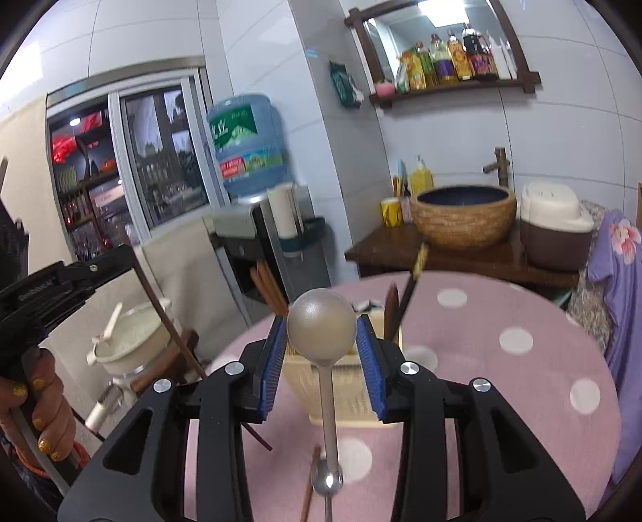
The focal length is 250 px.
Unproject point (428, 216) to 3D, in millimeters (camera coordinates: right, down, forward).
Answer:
(316, -127, 675)

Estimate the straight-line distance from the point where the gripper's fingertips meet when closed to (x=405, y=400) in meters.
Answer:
0.068

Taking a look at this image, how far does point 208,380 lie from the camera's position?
6.9 cm

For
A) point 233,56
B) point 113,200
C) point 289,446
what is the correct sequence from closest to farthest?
1. point 289,446
2. point 113,200
3. point 233,56

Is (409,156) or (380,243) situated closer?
(380,243)

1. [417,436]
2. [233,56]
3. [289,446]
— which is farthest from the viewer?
[233,56]

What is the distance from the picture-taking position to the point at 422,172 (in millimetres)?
948

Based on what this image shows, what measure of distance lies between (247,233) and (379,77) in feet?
2.965

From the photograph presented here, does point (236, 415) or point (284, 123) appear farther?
point (284, 123)

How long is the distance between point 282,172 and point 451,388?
94.6 centimetres

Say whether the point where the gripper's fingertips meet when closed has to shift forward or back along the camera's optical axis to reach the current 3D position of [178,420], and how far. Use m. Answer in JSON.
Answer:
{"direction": "back", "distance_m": 0.071}

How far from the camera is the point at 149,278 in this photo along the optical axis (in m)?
0.813

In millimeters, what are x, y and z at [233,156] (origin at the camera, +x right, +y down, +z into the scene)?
(-313, -366, 790)

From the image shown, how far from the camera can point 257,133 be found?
780mm

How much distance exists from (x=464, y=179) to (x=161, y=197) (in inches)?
51.60

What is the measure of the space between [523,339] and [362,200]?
78.0cm

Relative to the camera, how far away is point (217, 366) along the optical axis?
0.467 meters

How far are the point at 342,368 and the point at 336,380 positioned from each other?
24 mm

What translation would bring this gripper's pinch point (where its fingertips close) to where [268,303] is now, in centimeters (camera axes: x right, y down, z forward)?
(-6.6, 1.7, 16.3)

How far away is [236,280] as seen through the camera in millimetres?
1095

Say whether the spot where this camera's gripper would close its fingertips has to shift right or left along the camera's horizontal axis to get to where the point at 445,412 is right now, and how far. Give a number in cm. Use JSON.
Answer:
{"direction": "right", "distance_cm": 4.0}

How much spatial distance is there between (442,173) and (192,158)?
3.723 feet

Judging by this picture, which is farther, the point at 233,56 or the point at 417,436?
the point at 233,56

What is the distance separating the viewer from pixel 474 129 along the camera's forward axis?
0.759 metres

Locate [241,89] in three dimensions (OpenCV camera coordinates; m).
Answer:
(-0.381, -0.811, 0.930)

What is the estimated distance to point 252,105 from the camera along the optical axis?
2.421 ft

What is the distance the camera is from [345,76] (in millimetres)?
750
